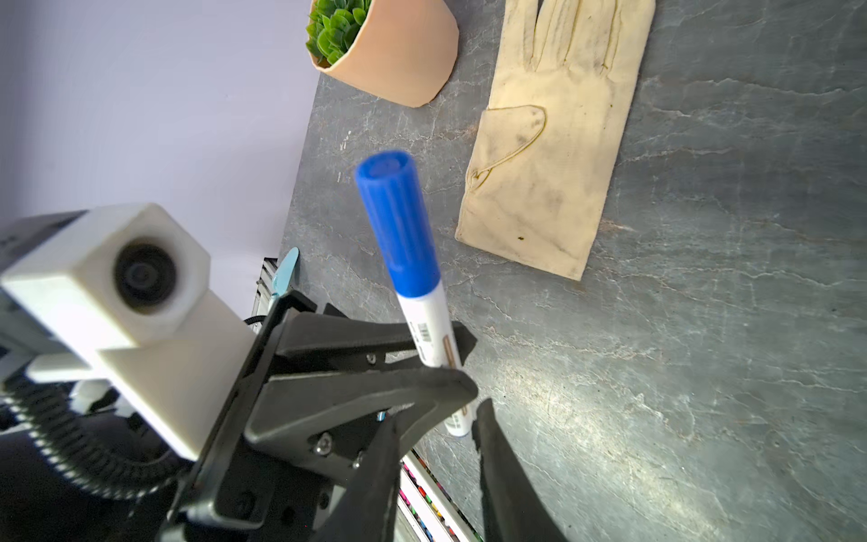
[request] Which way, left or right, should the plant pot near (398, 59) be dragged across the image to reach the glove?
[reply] right
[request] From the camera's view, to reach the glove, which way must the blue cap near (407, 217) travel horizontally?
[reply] right
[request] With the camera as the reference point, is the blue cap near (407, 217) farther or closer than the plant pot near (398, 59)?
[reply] closer
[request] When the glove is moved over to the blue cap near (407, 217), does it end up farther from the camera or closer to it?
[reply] closer
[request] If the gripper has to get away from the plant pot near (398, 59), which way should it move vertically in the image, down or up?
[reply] down
